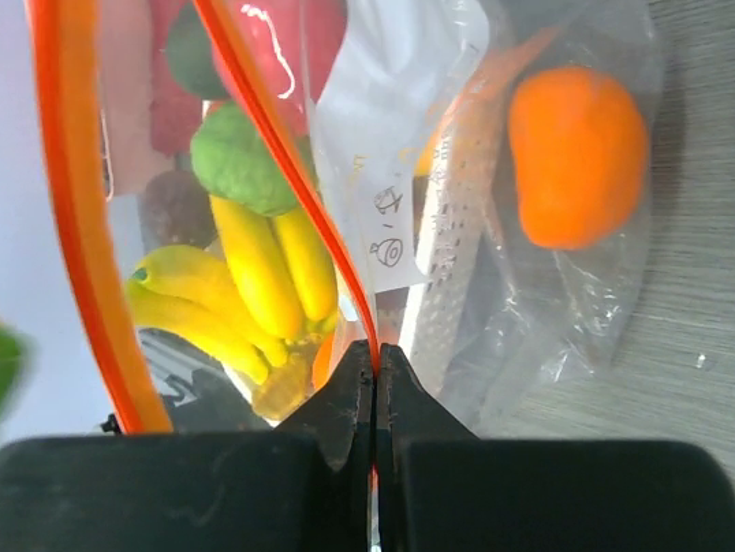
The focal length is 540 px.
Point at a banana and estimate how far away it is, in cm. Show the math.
Pixel: (252, 249)
Opposite edges: (231, 275), (281, 257)
Apparent span = √((281 − 231)² + (275 − 257)²) = 53 px
Real span ≈ 3.7 cm
Distance = focal length × real span / apparent span = 540 × 3.7 / 53 = 37.7 cm
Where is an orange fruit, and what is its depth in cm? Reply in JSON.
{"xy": [575, 126], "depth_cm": 23.5}
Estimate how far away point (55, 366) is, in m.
0.794
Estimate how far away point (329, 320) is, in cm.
40.2
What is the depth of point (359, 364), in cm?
12.1
